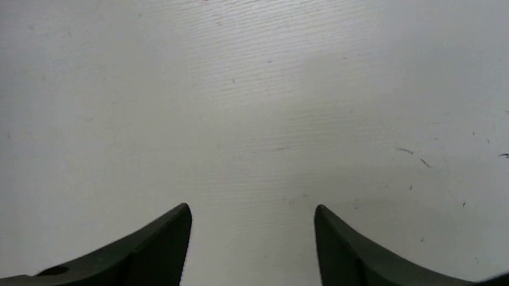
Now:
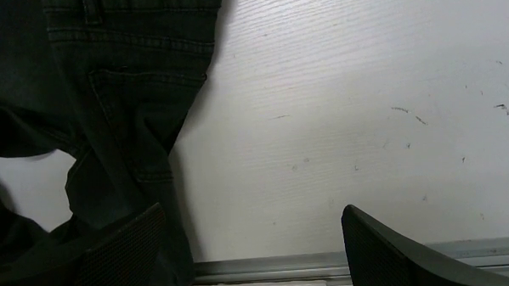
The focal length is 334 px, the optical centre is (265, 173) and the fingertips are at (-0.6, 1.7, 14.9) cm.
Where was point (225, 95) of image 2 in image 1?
[224, 121]
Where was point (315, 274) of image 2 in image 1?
out of view
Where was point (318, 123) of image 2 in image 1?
[319, 158]
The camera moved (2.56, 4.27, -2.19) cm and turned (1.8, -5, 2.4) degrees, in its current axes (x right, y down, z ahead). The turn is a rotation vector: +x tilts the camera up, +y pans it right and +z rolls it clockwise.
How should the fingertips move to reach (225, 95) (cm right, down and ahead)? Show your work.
Same point in image 1: (224, 121)
Lens distortion: small
With the camera's turn undone = (224, 121) rotated by (-1.8, 5, -2.4) degrees = (252, 133)
Shift in y = 133 - 95 = 38 px
Pixels from centre = 133 - 173 = -40 px
Depth = (focal length * move down - pixels from centre * move ahead) / shift = (334 * 4.27 - (-40) * (-2.19)) / 38 = (1426.18 - 87.6) / 38 = 1338.58 / 38 = 35.2 cm
Right of the camera = (x - centre x) * depth / focal length = (225 - 265) * 35.2 / 334 = -4.2 cm
Down from the camera = (y - centre y) * depth / focal length = (95 - 173) * 35.2 / 334 = -8.2 cm
Offset = (right, down, depth) - fingertips = (-4.2, -8.2, 35.2) - (-0.6, 1.7, 14.9) = (-3.6, -9.9, 20.3) cm
Would the fingertips close on that exact spot? no
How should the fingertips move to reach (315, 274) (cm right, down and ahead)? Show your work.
Same point in image 1: out of view, so can't triangulate
Depth by eye: about 37.7 cm
Right of the camera = (x - centre x) * depth / focal length = (315 - 265) * 37.7 / 334 = 5.6 cm
Down from the camera = (y - centre y) * depth / focal length = (274 - 173) * 37.7 / 334 = 11.4 cm
Offset = (right, down, depth) - fingertips = (5.6, 11.4, 37.7) - (-0.6, 1.7, 14.9) = (6.2, 9.7, 22.8) cm
Would the fingertips close on that exact spot? no
